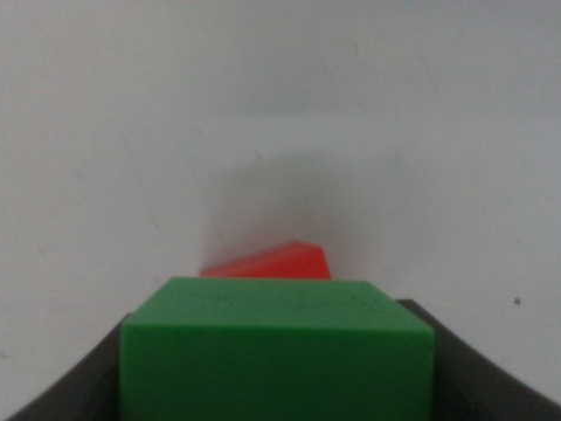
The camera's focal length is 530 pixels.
Compare the surface at column 311, row 198 with the green cube near column 278, row 350: which one is closer to the camera?

green cube near column 278, row 350

If I drew a straight line from the surface at column 42, row 23 to the green cube near column 278, row 350, how long would it be? (Unit: inches) Just the number.

8.2

Determine whether the surface at column 487, row 282 or the surface at column 42, row 23 is closer to the camera.

surface at column 42, row 23

So how far away from us is the surface at column 166, row 228 in this picture? (Unit: inches) Just the number.

9.8

At what distance from the camera does the surface at column 63, row 88 appear? (Unit: inches) Just the number.

9.5

need distance the surface at column 89, row 164 to the surface at column 311, row 198
(Unit: inches) Just the number.

4.2

